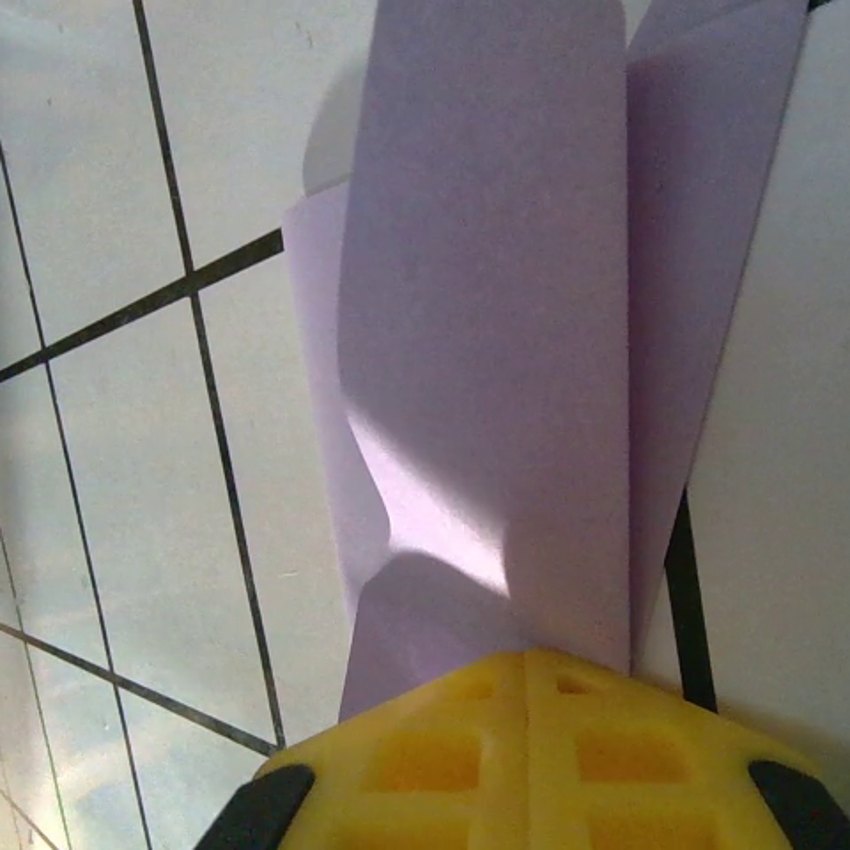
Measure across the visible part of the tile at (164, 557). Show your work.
True span ≈ 9.4 cm
Edges: (120, 331), (194, 705)
Apparent span = √((194 − 120)² + (705 − 331)²) = 381 px
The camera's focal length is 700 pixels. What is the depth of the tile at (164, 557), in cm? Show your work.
Distance from the camera = focal length × true span / apparent span = 700 × 9.4 / 381 = 17.3 cm
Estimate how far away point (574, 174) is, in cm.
7.3
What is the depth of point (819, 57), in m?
0.06
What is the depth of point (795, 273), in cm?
6.4
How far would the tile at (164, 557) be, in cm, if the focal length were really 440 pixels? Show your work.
Distance from the camera = focal length × true span / apparent span = 440 × 9.4 / 381 = 10.9 cm
